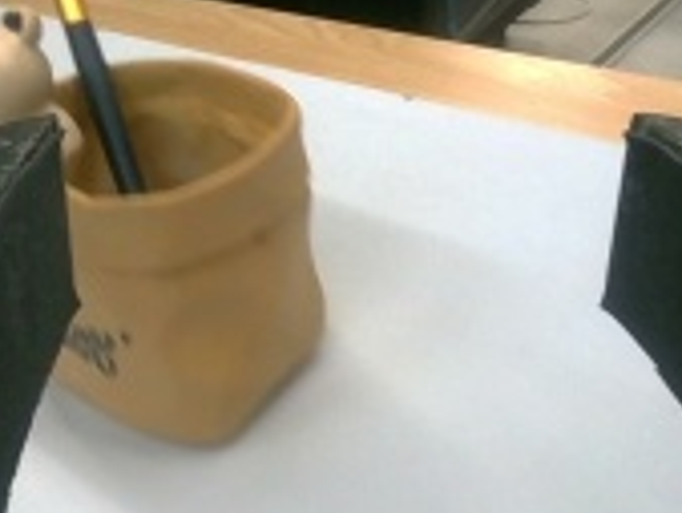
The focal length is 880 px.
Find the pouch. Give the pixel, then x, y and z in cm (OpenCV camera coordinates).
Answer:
[183, 264], at (-3.5, 0.2, 19.1)

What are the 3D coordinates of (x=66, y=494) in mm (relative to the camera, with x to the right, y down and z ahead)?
(-68, 59, 218)

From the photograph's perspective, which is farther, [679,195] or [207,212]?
[207,212]

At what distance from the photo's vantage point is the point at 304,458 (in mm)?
223

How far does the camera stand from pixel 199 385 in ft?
0.693

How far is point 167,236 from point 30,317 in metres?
0.095

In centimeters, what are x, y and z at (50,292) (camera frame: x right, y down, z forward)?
(-3.3, 0.4, 9.7)

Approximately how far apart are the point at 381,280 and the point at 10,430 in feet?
0.651

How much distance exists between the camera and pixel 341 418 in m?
0.232

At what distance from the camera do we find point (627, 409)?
0.227 meters

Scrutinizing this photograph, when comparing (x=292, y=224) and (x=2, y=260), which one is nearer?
(x=2, y=260)

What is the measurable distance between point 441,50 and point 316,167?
16.1cm

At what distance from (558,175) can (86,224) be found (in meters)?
0.188

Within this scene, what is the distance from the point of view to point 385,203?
312mm

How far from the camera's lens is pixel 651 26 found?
6.895ft

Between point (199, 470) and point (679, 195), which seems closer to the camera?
point (679, 195)

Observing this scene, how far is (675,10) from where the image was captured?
2161 millimetres

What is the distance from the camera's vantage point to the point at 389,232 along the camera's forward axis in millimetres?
297
